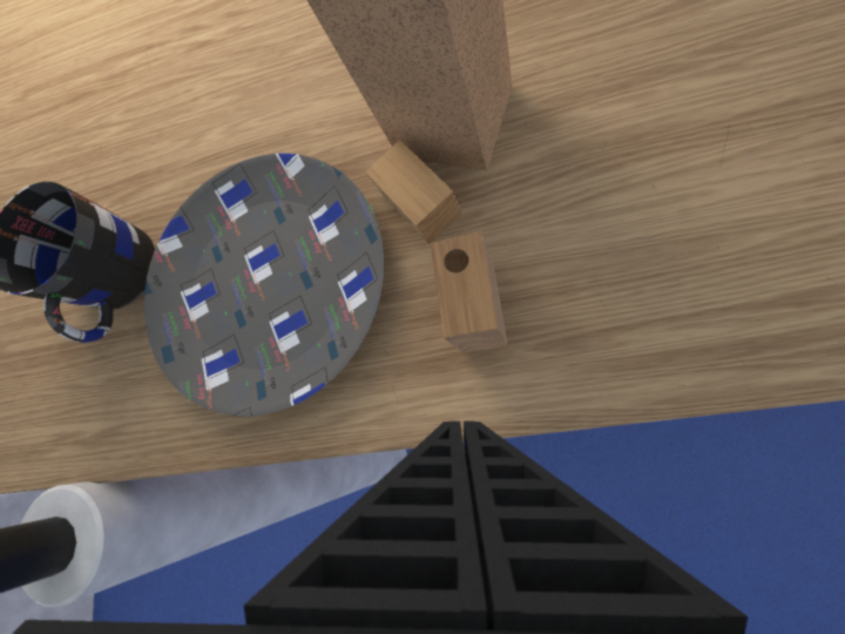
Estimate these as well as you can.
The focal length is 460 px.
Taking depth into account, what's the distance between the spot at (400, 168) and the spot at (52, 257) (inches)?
13.0 in
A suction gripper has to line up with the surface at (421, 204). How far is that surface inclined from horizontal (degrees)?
0 degrees
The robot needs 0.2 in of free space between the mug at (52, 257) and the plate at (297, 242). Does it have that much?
yes
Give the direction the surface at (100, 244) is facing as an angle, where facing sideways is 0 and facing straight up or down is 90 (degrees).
4 degrees
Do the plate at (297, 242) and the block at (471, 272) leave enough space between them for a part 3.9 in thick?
no
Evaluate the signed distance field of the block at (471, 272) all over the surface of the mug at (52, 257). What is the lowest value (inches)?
10.7 in
